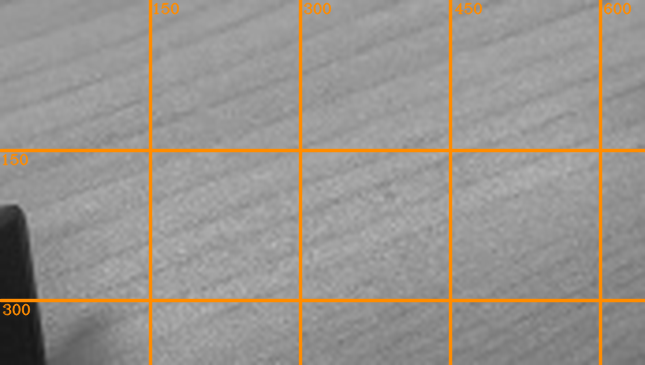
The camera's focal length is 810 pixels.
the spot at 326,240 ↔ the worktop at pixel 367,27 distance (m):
0.036
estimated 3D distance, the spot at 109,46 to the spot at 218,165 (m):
0.027
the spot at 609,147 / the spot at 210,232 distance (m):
0.059
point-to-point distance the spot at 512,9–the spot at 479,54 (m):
0.010
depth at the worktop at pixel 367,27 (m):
0.127
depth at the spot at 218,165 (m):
0.118
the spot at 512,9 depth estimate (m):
0.128
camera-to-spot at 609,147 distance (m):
0.118
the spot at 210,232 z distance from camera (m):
0.113
